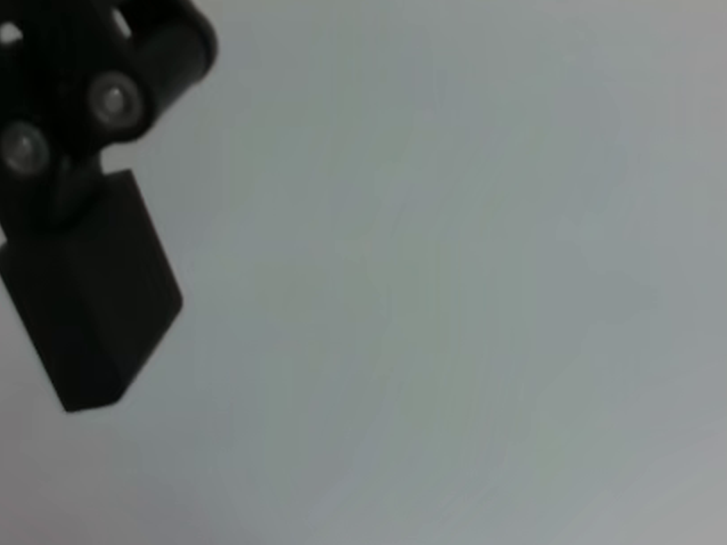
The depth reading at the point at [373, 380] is 19.4 cm.
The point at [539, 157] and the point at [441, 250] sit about 2.5 cm from each other.
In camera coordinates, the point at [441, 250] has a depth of 19.9 cm.
